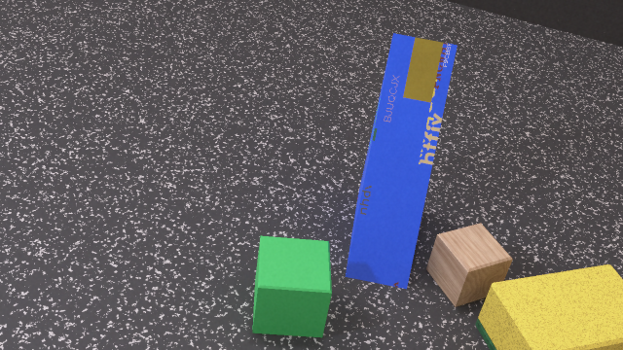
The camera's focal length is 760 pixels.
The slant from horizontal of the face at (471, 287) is 90 deg.
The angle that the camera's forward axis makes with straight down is 51 deg.
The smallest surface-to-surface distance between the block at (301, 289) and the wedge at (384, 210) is 2.1 centimetres.
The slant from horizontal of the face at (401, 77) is 57 deg.
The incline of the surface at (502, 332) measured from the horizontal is 90 deg.
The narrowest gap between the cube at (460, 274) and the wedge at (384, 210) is 1.2 centimetres.
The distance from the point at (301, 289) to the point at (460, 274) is 11.4 centimetres.
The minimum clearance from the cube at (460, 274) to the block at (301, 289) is 7.8 centimetres.
